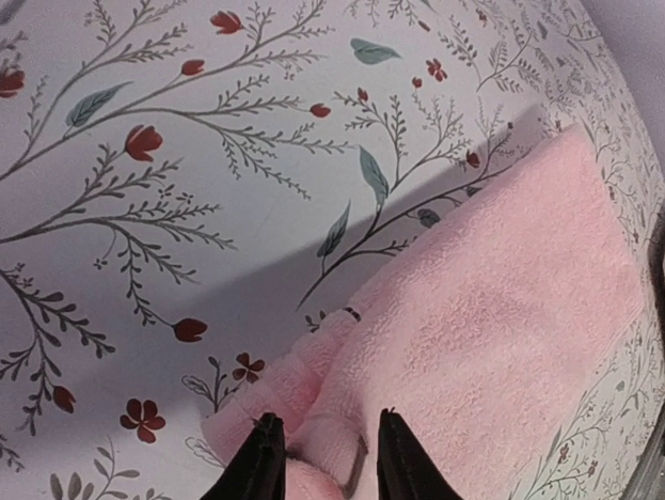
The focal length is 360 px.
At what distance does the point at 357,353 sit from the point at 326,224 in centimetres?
5.7

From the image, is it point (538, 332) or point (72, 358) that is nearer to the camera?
point (72, 358)

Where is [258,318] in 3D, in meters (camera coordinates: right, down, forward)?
(-0.028, 0.026, 0.136)

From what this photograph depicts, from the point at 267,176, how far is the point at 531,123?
211 mm

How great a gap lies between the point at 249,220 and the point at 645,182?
20.23 inches

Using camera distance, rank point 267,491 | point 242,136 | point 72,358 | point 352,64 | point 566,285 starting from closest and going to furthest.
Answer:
point 267,491 < point 72,358 < point 242,136 < point 352,64 < point 566,285

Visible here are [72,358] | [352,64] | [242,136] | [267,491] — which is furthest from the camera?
[352,64]

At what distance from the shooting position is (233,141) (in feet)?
0.463

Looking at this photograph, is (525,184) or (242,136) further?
(525,184)

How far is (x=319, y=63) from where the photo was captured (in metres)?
0.165

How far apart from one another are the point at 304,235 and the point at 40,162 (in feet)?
0.372

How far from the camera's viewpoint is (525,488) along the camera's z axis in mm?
186

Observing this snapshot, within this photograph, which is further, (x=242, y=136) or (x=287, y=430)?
(x=242, y=136)

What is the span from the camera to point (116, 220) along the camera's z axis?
0.118 meters

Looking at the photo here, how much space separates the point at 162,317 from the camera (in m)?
0.121

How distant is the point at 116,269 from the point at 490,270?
161 mm

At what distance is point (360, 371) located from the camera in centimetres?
11.7

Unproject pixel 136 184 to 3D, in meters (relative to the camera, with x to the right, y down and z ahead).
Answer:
(-0.074, -0.025, 0.123)

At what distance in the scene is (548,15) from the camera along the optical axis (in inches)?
12.30

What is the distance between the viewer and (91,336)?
0.108 m

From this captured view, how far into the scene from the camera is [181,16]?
13.8 cm

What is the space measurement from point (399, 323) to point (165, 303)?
0.086 m

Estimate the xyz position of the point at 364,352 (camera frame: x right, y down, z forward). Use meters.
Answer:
(0.011, 0.035, 0.121)
